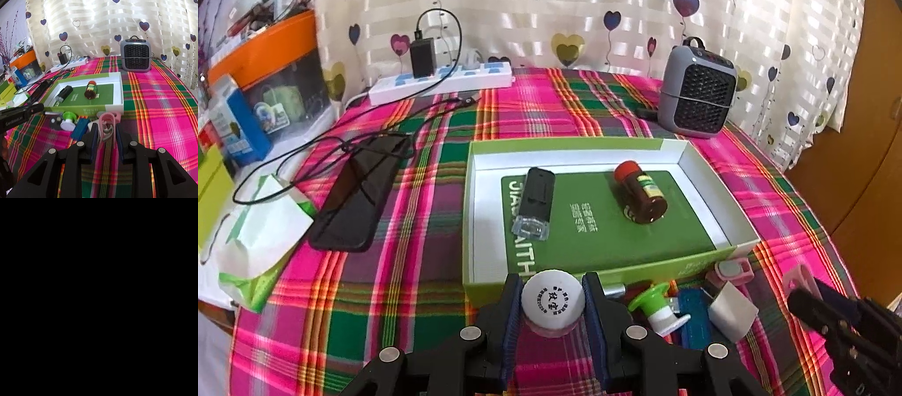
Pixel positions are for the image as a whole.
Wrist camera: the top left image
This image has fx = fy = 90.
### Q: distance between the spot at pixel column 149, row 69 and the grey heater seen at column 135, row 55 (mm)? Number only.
106

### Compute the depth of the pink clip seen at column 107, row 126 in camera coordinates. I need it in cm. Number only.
12.1

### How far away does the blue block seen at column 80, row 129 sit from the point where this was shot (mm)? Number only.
180

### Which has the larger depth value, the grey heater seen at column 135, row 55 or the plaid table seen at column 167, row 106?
grey heater

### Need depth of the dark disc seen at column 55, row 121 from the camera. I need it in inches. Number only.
7.8

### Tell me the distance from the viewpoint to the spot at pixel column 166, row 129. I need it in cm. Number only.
14.8

